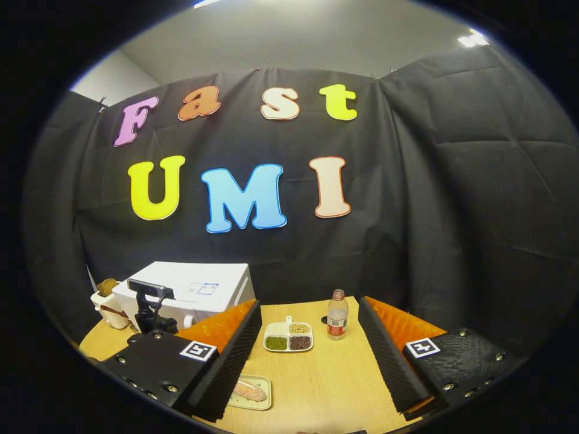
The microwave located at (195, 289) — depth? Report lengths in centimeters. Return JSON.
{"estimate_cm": 43.4}
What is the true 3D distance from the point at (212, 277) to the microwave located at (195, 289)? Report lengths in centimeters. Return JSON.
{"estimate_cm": 9.0}
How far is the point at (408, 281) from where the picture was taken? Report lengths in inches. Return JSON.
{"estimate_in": 27.2}
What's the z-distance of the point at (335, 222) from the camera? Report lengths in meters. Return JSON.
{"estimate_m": 0.838}
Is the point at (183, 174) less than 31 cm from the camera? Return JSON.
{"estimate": false}
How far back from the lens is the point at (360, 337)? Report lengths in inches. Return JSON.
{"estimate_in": 18.4}
